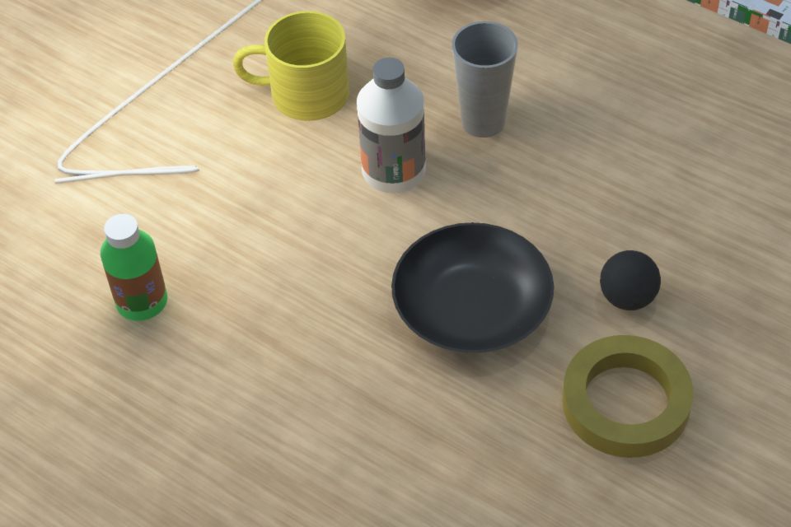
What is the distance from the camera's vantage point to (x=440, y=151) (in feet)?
5.069

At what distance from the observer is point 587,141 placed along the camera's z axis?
5.077 feet

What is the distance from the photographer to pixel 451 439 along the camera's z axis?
4.381 ft

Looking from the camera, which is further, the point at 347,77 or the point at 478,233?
the point at 347,77

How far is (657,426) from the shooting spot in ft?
4.293

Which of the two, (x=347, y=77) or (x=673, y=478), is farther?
(x=347, y=77)

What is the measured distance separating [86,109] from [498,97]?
1.462 ft

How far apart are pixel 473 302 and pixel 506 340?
6.1cm

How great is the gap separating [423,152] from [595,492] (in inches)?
15.63

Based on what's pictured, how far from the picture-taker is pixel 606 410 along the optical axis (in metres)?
1.349

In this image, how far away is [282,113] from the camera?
158.6 centimetres

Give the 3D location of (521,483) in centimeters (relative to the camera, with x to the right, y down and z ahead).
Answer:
(11.0, 19.3, 130.6)

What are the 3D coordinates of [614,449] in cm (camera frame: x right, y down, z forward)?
(19.3, 16.4, 131.1)

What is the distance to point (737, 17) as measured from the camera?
164.3cm

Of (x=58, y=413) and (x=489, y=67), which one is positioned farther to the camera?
(x=489, y=67)

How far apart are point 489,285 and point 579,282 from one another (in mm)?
88

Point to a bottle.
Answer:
(133, 269)

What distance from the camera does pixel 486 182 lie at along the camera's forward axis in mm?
1518
